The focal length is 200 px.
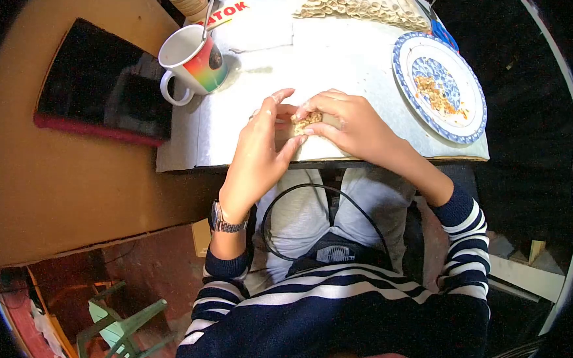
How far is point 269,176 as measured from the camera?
225 millimetres

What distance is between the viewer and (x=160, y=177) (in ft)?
0.953

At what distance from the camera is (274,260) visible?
421mm

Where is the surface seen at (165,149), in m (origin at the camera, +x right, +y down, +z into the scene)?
(-0.203, -0.050, 0.293)

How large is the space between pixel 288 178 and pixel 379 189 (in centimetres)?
18.6

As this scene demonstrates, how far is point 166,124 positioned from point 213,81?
112 millimetres

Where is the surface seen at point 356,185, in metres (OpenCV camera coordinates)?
(0.154, 0.015, 0.426)

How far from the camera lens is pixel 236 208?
8.90 inches

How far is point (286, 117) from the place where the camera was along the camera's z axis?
0.263 meters

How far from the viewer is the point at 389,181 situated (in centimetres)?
36.3

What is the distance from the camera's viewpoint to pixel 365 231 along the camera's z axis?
0.414 meters

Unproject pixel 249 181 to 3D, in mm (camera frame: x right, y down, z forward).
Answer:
(-40, 2, 217)

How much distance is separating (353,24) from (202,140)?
13.70 inches

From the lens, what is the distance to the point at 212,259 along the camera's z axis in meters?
0.307

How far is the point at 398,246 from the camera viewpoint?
0.400 m
